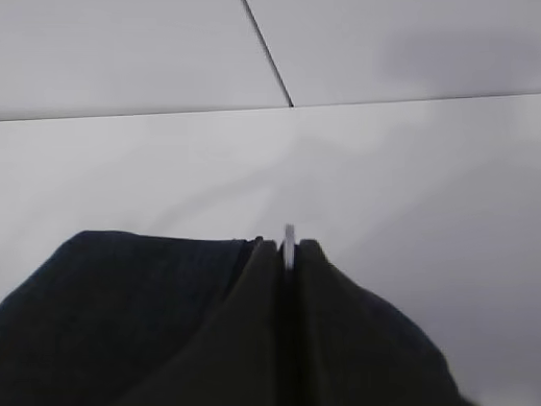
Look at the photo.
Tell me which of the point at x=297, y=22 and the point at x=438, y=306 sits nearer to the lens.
point at x=438, y=306
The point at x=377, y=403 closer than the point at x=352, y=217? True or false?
True
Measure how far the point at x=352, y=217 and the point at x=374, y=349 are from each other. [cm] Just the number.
28.0
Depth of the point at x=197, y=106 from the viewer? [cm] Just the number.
47.6
